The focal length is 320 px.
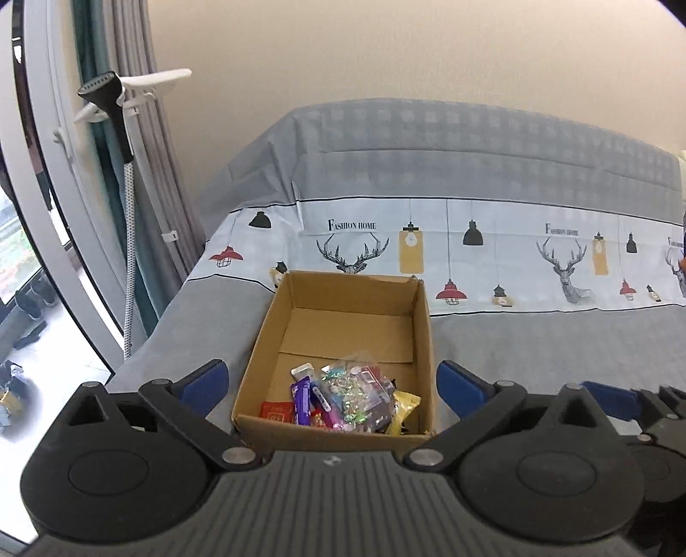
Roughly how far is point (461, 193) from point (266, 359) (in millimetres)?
619

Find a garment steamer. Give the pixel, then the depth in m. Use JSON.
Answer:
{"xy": [112, 111], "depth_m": 0.551}

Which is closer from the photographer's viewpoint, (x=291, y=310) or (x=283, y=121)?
(x=291, y=310)

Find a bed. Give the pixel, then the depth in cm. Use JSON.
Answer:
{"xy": [536, 343], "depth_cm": 61.4}

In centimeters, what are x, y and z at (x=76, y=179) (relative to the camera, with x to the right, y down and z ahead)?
(-87.1, -36.0, 77.1)

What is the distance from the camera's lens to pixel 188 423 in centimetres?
6.9

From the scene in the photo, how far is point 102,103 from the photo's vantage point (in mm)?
510

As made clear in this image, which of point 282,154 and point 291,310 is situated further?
point 282,154

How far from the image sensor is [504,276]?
75.5 centimetres

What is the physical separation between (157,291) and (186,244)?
18.8cm

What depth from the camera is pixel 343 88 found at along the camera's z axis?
798 mm

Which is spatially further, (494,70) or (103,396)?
(494,70)

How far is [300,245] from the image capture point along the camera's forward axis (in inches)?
31.90

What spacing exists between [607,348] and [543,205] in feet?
1.385

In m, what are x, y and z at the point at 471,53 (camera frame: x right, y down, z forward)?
(0.387, -0.660, 0.672)

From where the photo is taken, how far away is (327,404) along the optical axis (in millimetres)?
510

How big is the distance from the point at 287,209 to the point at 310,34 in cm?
53.6

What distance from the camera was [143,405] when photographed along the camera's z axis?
0.079 metres

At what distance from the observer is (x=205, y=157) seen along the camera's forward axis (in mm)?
982
